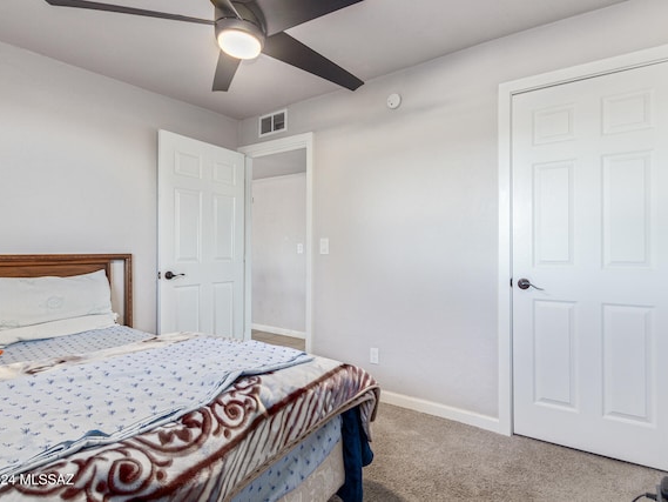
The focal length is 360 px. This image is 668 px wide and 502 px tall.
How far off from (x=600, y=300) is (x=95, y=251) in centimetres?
335

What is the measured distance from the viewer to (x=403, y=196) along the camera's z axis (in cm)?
262

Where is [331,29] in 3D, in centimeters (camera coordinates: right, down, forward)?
(-1, -131, 215)

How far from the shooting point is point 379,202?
2745mm

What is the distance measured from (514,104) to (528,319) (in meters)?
1.31

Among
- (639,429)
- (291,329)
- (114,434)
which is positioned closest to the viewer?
(114,434)

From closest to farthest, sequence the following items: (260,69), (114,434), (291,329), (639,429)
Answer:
(114,434) → (639,429) → (260,69) → (291,329)

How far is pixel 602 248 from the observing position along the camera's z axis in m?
1.91

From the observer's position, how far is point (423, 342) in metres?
2.53

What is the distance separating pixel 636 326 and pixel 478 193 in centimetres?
111

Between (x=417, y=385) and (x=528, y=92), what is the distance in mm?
2041

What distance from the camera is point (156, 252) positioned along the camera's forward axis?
3116mm

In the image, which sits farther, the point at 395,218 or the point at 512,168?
the point at 395,218

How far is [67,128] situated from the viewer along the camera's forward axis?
2626 millimetres

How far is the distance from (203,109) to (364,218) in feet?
6.30

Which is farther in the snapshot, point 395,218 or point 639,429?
point 395,218

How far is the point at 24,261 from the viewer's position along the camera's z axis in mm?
2410

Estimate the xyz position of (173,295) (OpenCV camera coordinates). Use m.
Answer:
(-1.30, 0.36, 3.01)

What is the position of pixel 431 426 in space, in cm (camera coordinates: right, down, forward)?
(63, 113, 231)

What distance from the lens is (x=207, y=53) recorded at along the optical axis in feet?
8.09

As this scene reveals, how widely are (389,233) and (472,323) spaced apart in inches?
34.0

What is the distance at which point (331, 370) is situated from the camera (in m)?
1.47

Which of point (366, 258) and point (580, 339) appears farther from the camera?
point (366, 258)
